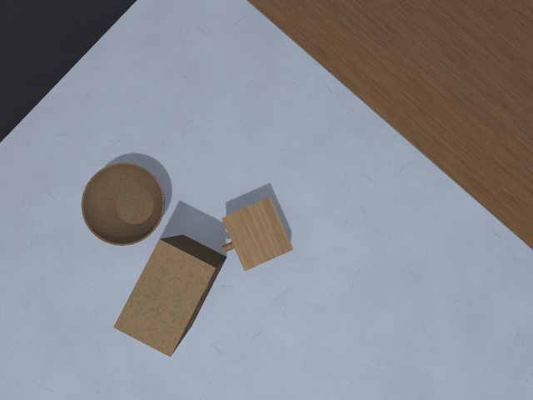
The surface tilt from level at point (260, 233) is 0 deg.
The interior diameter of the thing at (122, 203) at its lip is 9 cm.
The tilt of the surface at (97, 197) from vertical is 33 deg.
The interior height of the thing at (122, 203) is 3 cm.
